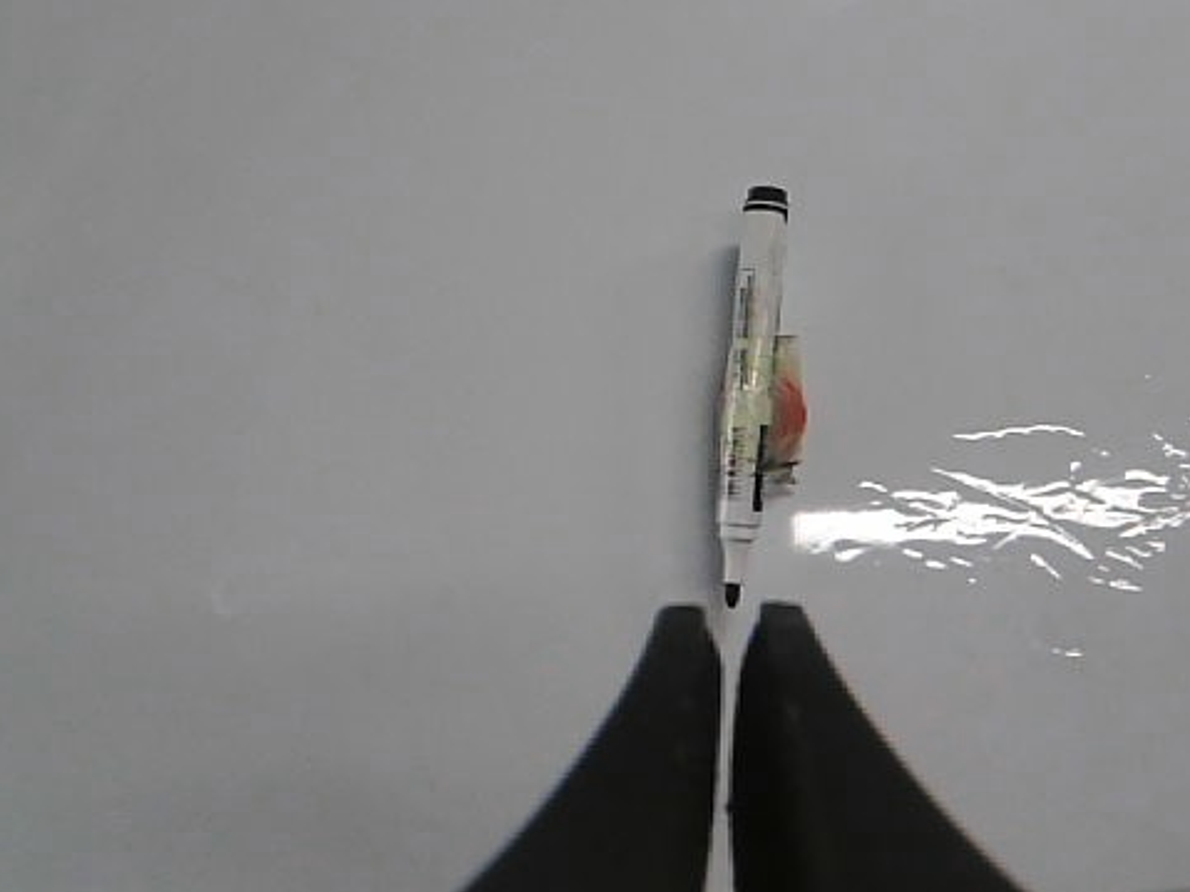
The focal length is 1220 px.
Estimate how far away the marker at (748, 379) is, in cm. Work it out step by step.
Actual size ≈ 13.7 cm
Endpoints: (732, 605), (763, 186)
Apparent size = √((763 - 732)² + (605 - 186)²) = 420 px
Depth = focal length × actual size / apparent size = 1220 × 13.7 / 420 = 39.8 cm
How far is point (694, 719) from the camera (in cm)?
9.1
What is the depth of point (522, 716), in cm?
39.7
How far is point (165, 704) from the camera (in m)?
0.394
